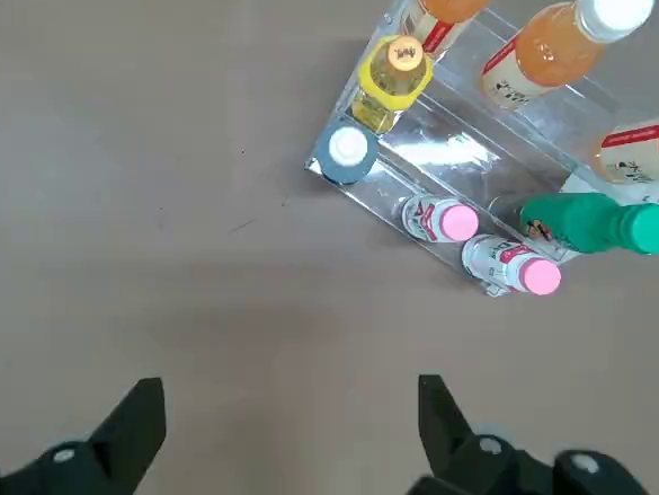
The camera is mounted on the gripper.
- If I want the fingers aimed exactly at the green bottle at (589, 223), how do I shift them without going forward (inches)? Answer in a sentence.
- The gripper is lined up with the green bottle at (589, 223) once it moves 10.9 in to the right and 1.0 in up.
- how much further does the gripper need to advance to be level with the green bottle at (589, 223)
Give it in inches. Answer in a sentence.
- The approach depth from the fingertips to the green bottle at (589, 223) is about 11.1 in.
